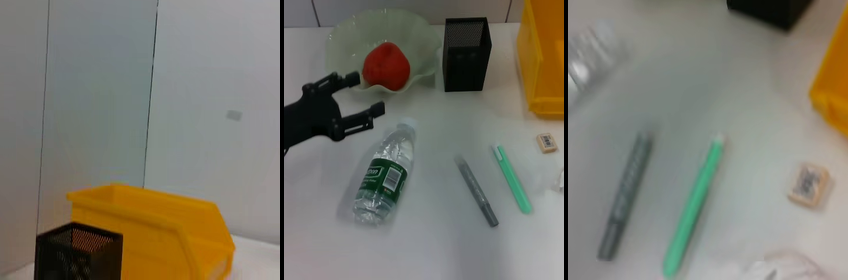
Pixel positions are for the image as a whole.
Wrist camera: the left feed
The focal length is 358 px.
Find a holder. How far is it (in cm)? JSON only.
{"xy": [78, 253], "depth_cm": 35.8}
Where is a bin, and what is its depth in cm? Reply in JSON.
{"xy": [156, 233], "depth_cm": 45.9}
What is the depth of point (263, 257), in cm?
66.3
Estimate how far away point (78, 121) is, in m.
0.636
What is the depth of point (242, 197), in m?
0.793
